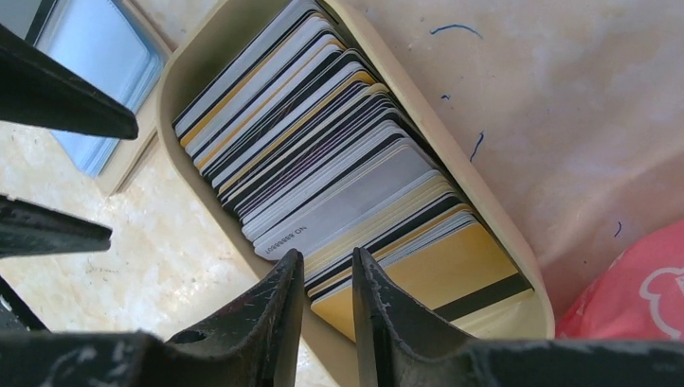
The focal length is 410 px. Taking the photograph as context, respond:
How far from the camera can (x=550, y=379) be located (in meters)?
0.032

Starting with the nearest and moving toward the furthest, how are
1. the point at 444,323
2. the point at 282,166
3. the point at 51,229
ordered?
the point at 444,323 → the point at 51,229 → the point at 282,166

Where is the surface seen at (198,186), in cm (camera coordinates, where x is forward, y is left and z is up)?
(18.4, 6.5, 0.3)

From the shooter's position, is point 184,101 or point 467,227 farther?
point 184,101

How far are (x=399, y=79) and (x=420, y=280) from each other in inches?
3.25

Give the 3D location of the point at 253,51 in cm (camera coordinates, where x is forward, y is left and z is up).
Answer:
(15.9, 3.4, 5.5)

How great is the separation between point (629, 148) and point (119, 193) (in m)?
0.273

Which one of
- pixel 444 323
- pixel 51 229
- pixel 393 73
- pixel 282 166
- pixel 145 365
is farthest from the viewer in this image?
pixel 282 166

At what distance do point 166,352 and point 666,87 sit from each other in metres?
0.188

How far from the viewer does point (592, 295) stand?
0.156 m

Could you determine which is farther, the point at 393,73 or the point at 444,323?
the point at 393,73

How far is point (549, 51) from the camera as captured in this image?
0.162 meters

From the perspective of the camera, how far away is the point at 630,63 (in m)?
0.155

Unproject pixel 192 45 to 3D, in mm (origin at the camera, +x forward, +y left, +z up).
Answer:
(164, 60, 59)

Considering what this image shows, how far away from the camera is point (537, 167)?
0.175 metres

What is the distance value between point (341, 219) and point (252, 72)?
0.228 ft

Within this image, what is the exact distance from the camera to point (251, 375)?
6.0cm

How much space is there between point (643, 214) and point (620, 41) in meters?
0.070

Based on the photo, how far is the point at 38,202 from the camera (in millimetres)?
285

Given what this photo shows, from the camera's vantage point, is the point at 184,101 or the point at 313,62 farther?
the point at 184,101

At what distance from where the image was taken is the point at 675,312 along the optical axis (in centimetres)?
11.6

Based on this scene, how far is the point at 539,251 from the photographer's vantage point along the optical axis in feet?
0.603

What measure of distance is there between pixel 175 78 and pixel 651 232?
208 millimetres
